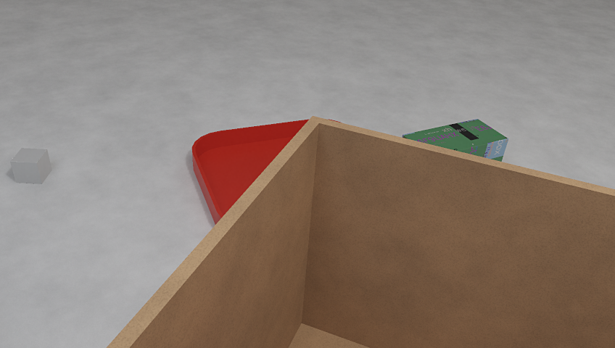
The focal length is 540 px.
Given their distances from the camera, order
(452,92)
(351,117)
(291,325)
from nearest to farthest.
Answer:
1. (291,325)
2. (351,117)
3. (452,92)

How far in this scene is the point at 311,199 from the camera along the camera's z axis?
431 millimetres

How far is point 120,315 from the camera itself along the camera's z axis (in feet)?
1.681

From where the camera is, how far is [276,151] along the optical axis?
2.537ft

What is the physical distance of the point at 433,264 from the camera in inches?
16.56

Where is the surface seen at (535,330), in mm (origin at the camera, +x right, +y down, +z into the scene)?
(176, 121, 416)

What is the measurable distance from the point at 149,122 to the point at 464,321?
572 millimetres

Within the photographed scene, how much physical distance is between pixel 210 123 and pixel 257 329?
50.3 centimetres

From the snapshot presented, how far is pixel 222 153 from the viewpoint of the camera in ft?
2.495

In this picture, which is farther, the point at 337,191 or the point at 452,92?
the point at 452,92

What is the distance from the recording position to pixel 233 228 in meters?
0.293

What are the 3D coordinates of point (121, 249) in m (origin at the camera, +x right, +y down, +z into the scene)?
(-0.204, 0.082, 0.588)

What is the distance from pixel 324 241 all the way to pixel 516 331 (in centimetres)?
16.7

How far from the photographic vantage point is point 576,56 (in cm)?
120.4

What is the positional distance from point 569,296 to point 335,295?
0.189 m

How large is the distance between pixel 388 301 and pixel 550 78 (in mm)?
813

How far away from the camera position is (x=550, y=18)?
144.4cm

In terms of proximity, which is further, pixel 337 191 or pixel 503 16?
pixel 503 16

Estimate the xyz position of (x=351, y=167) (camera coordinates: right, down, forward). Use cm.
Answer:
(3.3, -0.5, 40.4)

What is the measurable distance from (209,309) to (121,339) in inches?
2.79

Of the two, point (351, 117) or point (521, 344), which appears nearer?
point (521, 344)

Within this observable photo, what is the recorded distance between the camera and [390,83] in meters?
1.014

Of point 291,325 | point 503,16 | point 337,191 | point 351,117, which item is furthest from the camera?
point 503,16
